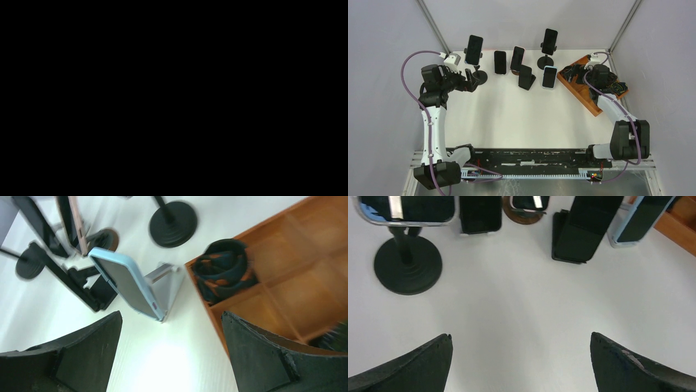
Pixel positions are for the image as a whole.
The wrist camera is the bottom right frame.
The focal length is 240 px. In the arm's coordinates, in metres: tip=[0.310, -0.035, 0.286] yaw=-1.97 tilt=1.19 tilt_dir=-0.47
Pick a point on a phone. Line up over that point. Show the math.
Phone: pixel (404, 196)
Going straight down, the gripper lands at: (492, 364)
Offset right in the picture ~ -0.093 m
Offset up in the picture ~ 0.122 m
Picture right, in the arm's axes = (cos(yaw), sin(yaw)) = (cos(-1.97), sin(-1.97)) = (-0.389, -0.921)
Picture up, in the arm's axes = (-sin(yaw), cos(yaw)) = (0.921, -0.389)
Move = offset right * picture right + offset up * picture up = -0.093 * (-0.389, -0.921) + 0.122 * (0.921, -0.389) = (0.149, 0.038) m
Goal = tip + move = (0.310, -0.035) + (0.149, 0.038) = (0.459, 0.003) m
Length of the move = sqrt(0.149**2 + 0.038**2) = 0.154 m
Already lined up (within 0.02 m)? 0.154 >= 0.02, so no
